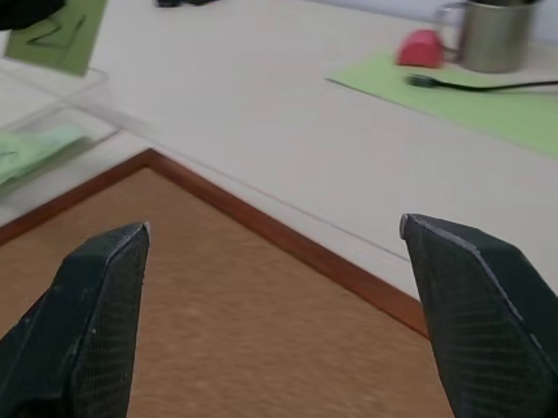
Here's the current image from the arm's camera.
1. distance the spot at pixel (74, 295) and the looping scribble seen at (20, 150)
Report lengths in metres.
Estimated: 0.412 metres.
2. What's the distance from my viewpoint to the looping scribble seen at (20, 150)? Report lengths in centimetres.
Looks like 42.6 centimetres.
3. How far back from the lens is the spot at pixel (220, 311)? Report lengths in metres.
Depth: 0.286 metres.
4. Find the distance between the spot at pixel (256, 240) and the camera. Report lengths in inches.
Roughly 13.0 inches.
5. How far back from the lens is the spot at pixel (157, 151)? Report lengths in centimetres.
Maybe 41.5 centimetres.
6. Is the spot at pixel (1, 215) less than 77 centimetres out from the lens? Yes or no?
Yes
